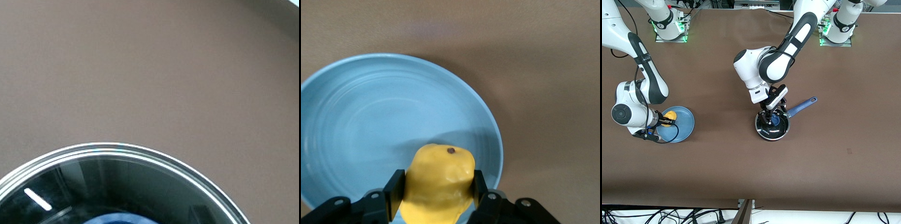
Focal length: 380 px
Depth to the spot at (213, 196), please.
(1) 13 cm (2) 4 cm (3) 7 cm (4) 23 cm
4
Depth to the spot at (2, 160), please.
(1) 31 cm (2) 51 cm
1
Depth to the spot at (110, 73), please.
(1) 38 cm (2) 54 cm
1
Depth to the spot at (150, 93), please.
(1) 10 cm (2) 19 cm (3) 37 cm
3
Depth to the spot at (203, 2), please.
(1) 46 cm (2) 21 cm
1
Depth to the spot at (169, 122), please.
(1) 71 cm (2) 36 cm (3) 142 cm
2
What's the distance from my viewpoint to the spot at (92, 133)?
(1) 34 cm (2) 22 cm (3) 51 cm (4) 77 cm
1
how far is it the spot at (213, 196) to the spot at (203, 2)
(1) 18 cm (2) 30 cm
2
